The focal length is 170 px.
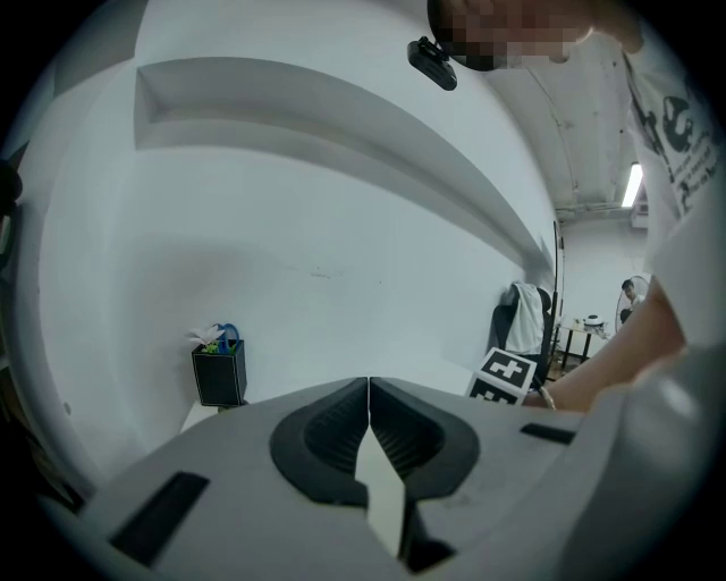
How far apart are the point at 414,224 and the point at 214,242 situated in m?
0.583

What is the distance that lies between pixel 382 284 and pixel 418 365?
36.0 cm

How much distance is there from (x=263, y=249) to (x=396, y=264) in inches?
14.87

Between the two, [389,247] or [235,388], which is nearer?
[235,388]

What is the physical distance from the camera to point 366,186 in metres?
0.469

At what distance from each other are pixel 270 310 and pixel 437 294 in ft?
1.864

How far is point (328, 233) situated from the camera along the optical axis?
426mm

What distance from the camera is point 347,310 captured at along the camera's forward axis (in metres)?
0.464

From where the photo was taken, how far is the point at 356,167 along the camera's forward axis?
0.449 metres

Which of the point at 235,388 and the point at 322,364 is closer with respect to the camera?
the point at 235,388

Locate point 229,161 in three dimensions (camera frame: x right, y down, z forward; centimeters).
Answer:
(-32.9, -31.3, 29.2)

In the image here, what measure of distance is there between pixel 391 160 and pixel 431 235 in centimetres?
30.5

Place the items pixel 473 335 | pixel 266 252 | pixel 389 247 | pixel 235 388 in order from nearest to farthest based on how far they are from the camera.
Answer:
pixel 235 388 → pixel 266 252 → pixel 389 247 → pixel 473 335

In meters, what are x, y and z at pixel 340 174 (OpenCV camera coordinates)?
(-0.068, -0.328, 0.428)

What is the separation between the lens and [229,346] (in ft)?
1.012

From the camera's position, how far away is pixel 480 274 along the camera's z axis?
798 mm

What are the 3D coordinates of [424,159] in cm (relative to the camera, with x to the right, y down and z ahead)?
(21.2, -46.3, 50.2)

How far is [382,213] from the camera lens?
500mm

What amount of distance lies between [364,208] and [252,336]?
45.2 centimetres

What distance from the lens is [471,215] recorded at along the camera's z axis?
0.741 meters

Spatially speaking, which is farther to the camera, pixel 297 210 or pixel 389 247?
pixel 389 247

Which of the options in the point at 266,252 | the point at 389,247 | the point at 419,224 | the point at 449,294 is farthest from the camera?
the point at 449,294

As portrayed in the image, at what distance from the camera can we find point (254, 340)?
35.5 centimetres
